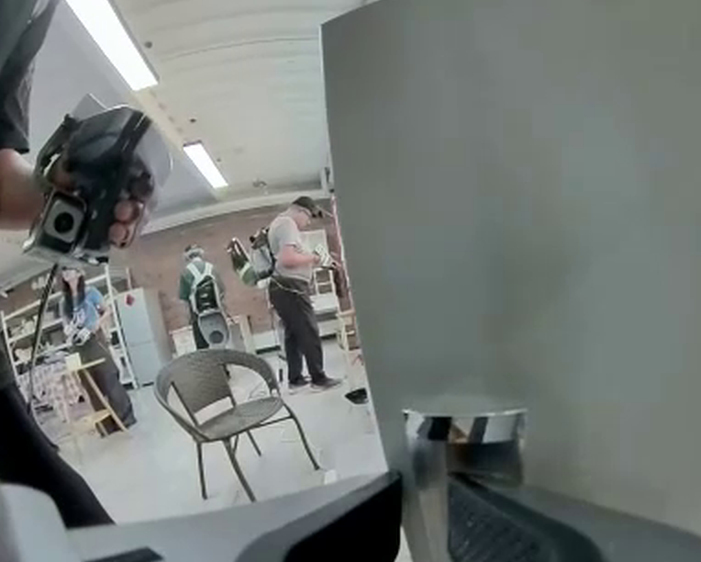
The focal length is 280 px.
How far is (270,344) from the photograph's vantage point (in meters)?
4.890

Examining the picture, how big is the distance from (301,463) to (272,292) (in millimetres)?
1507

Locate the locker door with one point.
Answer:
(645, 239)

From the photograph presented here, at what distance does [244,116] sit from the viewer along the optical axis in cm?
314.6

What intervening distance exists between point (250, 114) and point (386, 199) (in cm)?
375.2

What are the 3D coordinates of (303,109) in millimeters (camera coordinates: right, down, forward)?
(-616, -1999, 3209)

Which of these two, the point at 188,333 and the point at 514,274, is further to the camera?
the point at 188,333

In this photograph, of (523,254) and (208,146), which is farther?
(208,146)

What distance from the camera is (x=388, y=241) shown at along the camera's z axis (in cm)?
10.7

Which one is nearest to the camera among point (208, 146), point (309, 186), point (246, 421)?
point (246, 421)

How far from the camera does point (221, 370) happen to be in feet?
4.628

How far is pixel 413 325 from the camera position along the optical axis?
0.327 ft

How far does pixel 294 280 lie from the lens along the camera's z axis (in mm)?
2404

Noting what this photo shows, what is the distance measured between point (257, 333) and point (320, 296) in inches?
54.57

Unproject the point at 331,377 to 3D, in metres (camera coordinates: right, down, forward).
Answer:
(-0.211, 0.910, 2.603)

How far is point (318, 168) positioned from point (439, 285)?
513.4cm

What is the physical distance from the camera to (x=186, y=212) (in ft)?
15.790

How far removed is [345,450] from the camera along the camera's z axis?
53.46 inches
